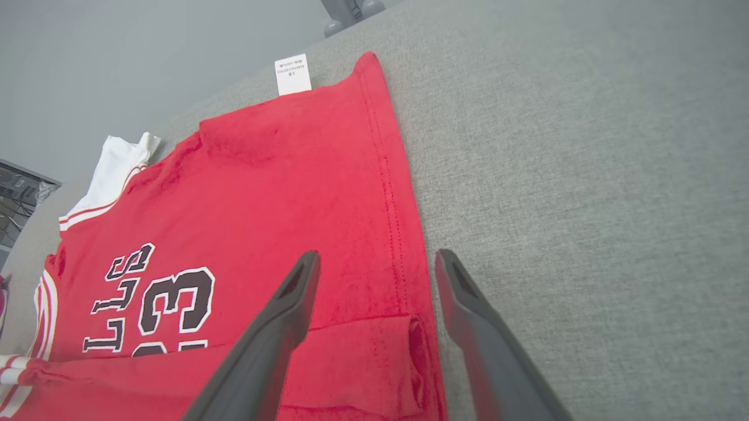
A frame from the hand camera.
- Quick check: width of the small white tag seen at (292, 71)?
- About 0.025 meters across.
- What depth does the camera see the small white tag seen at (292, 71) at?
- 0.218 meters or so.
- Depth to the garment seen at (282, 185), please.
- I'd estimate 0.191 meters.
